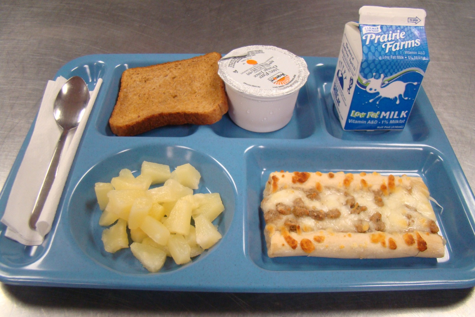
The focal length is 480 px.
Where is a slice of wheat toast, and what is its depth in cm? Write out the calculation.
Position in the image: (169, 95)
Edges: (112, 111), (222, 81)
Apparent span = √((222 − 112)² + (111 − 81)²) = 114 px
Physical span ≈ 10.2 cm
Distance = focal length × physical span / apparent span = 480 × 10.2 / 114 = 42.9 cm
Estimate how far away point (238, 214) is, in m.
0.36
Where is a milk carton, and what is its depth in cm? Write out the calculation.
Position in the image: (380, 68)
Edges: (361, 129), (399, 8)
Apparent span = √((399 − 361)² + (129 − 8)²) = 127 px
Physical span ≈ 10.0 cm
Distance = focal length × physical span / apparent span = 480 × 10.0 / 127 = 37.8 cm
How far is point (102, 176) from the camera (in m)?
0.39
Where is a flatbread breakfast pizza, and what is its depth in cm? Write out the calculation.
Position in the image: (349, 216)
Edges: (262, 209), (436, 222)
Apparent span = √((436 − 262)² + (222 − 209)²) = 174 px
Physical span ≈ 12.8 cm
Distance = focal length × physical span / apparent span = 480 × 12.8 / 174 = 35.3 cm
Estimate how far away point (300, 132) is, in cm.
43.8
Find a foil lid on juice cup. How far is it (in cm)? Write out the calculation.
Position in the image: (263, 70)
Edges: (219, 68), (308, 74)
Apparent span = √((308 − 219)² + (74 − 68)²) = 89 px
Physical span ≈ 7.7 cm
Distance = focal length × physical span / apparent span = 480 × 7.7 / 89 = 41.5 cm
